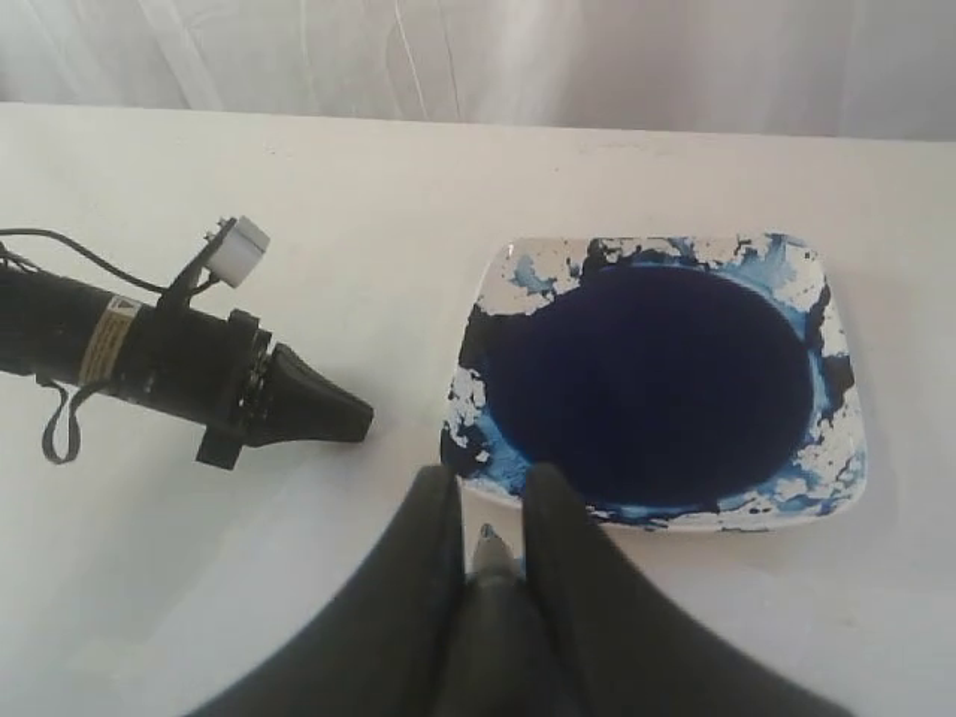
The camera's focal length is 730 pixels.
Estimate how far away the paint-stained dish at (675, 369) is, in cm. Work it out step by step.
Actual size ≈ 24.4 cm
Edges: (453, 382), (855, 382)
Size in pixels = 855 - 453 = 402 px
Distance = focal length × actual size / size in pixels = 730 × 24.4 / 402 = 44.3 cm
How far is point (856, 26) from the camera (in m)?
0.649
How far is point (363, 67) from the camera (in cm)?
88.4
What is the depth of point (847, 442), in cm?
41.2
